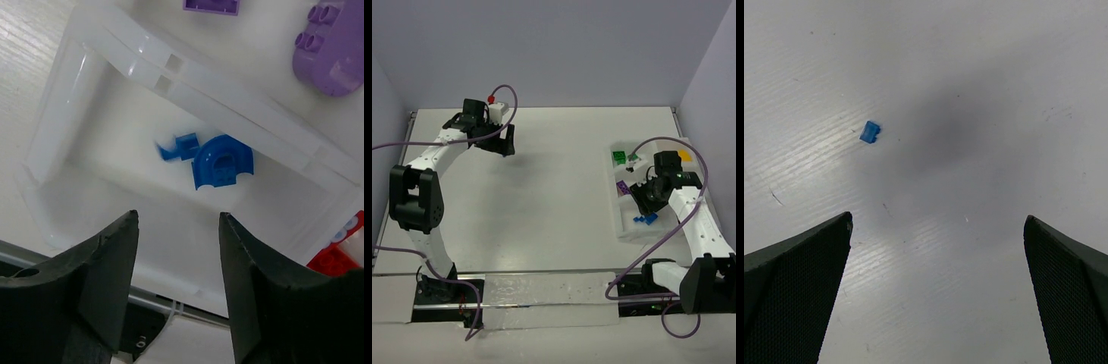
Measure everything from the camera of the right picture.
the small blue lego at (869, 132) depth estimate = 23.7 cm
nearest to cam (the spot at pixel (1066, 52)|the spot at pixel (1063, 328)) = the spot at pixel (1063, 328)
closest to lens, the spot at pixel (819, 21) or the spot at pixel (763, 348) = the spot at pixel (763, 348)
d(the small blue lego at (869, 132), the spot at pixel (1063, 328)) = 19.0 cm
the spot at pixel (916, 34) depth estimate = 23.3 cm
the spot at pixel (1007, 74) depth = 24.7 cm
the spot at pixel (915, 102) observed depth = 24.2 cm
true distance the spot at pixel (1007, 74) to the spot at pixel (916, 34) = 8.2 cm
